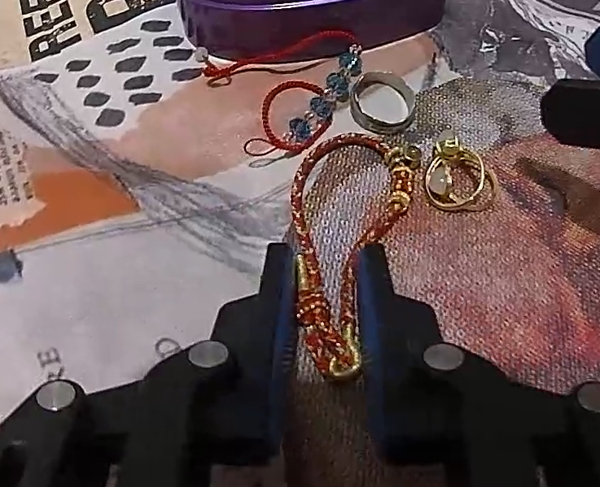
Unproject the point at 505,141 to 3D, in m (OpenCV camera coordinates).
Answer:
(0.068, -0.032, 0.153)

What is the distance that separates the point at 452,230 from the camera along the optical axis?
0.451 ft

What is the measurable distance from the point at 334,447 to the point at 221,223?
0.213 feet

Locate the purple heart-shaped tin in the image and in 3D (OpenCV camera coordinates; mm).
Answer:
(313,2), at (4, -76, 145)

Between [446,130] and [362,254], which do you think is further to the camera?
[446,130]

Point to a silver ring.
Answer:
[383,110]

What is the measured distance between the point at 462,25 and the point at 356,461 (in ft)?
0.516

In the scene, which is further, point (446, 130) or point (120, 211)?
point (446, 130)

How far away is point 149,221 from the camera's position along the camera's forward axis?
0.125 metres

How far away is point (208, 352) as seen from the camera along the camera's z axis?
8.5cm

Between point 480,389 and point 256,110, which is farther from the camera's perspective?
point 256,110

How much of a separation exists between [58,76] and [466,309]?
16.2cm

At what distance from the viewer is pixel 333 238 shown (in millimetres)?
137

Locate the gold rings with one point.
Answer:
[455,173]

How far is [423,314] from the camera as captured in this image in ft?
0.318

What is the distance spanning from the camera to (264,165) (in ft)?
0.488

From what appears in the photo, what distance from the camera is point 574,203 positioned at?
0.139 m

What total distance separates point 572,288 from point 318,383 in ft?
0.244

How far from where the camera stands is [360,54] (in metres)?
0.163

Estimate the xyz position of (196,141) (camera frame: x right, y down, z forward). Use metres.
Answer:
(-0.032, -0.031, 0.151)
